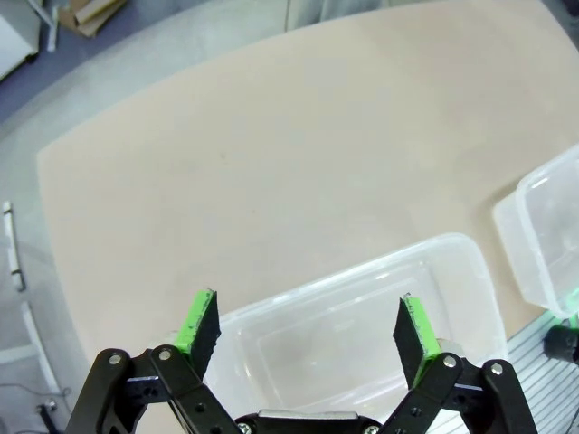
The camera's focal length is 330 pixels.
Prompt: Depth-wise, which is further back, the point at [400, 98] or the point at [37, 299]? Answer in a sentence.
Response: Comparing the point at [400, 98] with the point at [37, 299], the object at greater depth is the point at [37, 299].

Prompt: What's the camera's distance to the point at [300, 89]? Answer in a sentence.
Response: From the viewpoint of this photo, the point at [300, 89] is 0.469 m away.

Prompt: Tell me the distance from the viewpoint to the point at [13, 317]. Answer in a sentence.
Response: The point at [13, 317] lies at roughly 1.196 m from the camera.

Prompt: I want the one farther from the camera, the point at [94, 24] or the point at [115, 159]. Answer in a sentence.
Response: Between the point at [94, 24] and the point at [115, 159], the greater distance from the camera belongs to the point at [94, 24].

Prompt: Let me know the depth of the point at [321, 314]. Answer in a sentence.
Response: The distance between the camera and the point at [321, 314] comes out to 0.417 m.

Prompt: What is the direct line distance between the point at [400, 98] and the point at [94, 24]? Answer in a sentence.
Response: distance from the point at [400, 98] to the point at [94, 24] is roughly 1.923 m

